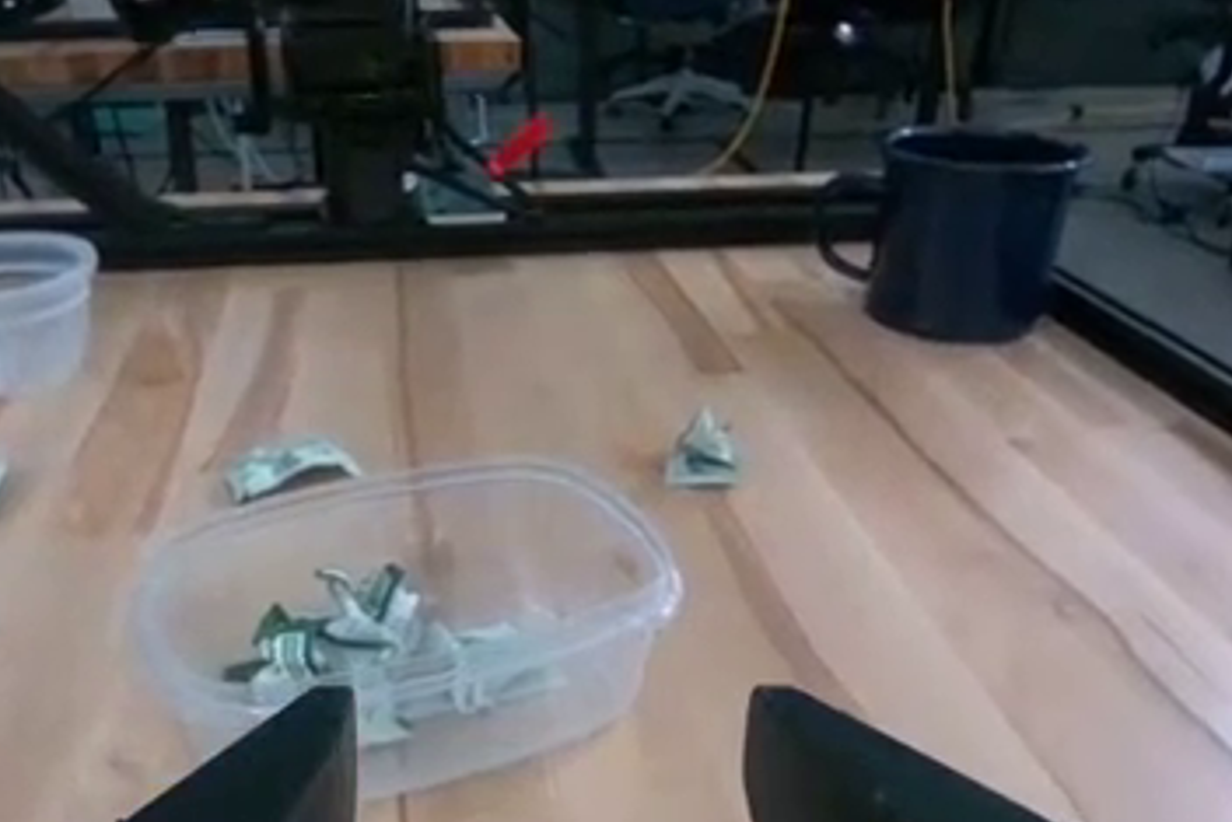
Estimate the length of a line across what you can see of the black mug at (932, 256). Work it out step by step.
True size ≈ 11.4 cm
Edge pixels: (913, 337), (963, 126)
Size in pixels = sqrt((963 - 913)^2 + (337 - 126)^2) = 217 px
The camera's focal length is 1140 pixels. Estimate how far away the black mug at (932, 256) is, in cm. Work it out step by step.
Distance = focal length * true size / size in pixels = 1140 * 11.4 / 217 = 59.9 cm
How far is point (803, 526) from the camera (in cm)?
42.2
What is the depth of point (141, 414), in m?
0.516
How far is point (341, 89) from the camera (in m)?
0.662
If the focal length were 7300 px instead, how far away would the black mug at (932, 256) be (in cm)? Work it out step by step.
Distance = focal length * true size / size in pixels = 7300 * 11.4 / 217 = 383.5 cm
